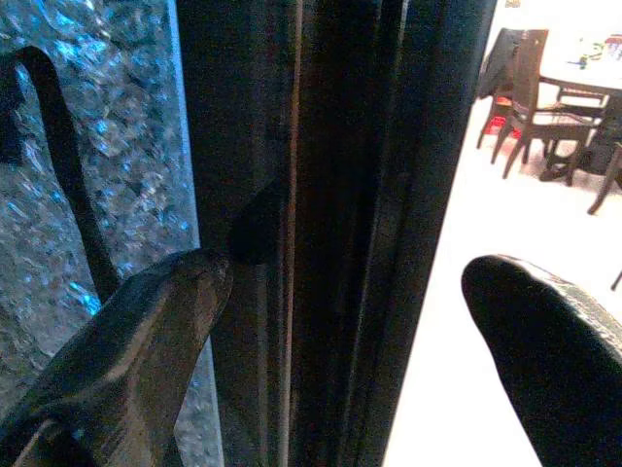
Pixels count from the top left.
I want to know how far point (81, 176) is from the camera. 10.2 centimeters
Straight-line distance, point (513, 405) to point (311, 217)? 6.9 centimeters
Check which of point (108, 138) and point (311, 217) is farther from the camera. Point (311, 217)
